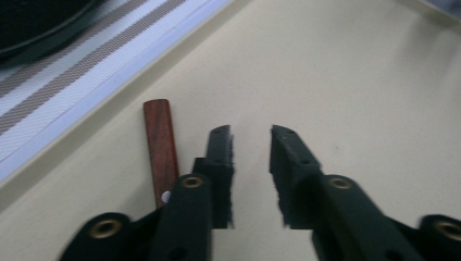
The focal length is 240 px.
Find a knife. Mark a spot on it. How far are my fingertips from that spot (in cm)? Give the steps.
Where the fingertips would meet: pixel (250, 146), depth ≈ 11.4 cm
Knife: pixel (161, 149), depth ≈ 13.6 cm
Forward = object depth - fingertip depth = 13.6 - 11.4 = 2.2 cm
Right of the fingertips ≈ -4.9 cm
Down from the fingertips ≈ 0.3 cm
Straight-line distance = √(forward² + right² + down²) = √(2.2² + (-4.9)² + 0.3²) = 5.4 cm
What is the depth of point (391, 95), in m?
0.19
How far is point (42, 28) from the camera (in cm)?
15.1
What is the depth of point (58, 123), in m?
0.15
